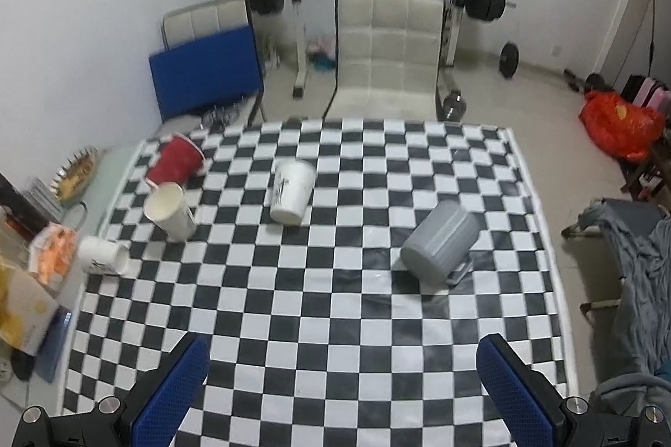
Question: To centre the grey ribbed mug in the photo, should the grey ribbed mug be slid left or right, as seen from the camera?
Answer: Left.

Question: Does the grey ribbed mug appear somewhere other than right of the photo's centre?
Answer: No.

